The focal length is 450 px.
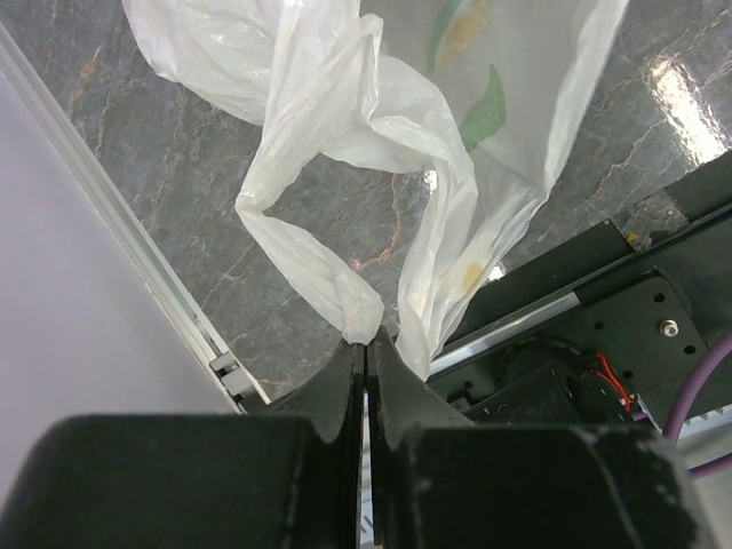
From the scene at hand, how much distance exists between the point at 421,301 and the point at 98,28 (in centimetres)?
37.0

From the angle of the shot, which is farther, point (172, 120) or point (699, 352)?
point (172, 120)

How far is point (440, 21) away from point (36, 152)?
39.1cm

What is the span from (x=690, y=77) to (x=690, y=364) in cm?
17.8

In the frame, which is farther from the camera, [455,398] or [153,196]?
[153,196]

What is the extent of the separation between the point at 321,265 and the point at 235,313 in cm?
28.7

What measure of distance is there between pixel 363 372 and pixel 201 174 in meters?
0.313

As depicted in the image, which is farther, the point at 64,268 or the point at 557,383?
the point at 64,268

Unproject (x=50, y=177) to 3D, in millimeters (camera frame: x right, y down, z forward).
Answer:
(-309, -94, 425)

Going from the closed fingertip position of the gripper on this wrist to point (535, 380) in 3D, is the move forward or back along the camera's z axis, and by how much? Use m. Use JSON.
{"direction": "forward", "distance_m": 0.063}

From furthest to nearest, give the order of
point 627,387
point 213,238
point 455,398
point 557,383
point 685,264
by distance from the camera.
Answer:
point 213,238 > point 455,398 > point 627,387 > point 685,264 > point 557,383

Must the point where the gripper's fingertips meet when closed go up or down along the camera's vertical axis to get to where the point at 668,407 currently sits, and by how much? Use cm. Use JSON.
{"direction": "down", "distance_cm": 7.2}

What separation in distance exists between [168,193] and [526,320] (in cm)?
30.7

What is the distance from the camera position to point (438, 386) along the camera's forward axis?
0.343m

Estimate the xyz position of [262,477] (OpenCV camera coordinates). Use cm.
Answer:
(-0.8, 1.4, 3.1)

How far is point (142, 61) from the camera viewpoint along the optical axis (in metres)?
0.354

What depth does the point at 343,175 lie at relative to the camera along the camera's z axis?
331 millimetres

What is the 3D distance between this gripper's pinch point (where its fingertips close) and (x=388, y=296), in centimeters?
19.8

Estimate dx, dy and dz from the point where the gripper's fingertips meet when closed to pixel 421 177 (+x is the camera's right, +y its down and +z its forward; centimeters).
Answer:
(3.6, -8.8, 16.7)

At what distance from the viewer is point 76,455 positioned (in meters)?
0.032

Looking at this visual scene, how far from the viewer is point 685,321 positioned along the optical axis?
285 millimetres

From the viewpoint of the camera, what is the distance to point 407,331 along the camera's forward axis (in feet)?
0.543

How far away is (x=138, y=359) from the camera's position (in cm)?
42.1

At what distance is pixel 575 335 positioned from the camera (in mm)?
304

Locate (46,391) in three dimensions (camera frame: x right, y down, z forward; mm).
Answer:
(-255, 90, 347)

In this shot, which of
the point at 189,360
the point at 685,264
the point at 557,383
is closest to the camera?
the point at 557,383

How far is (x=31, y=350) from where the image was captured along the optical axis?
35.3cm
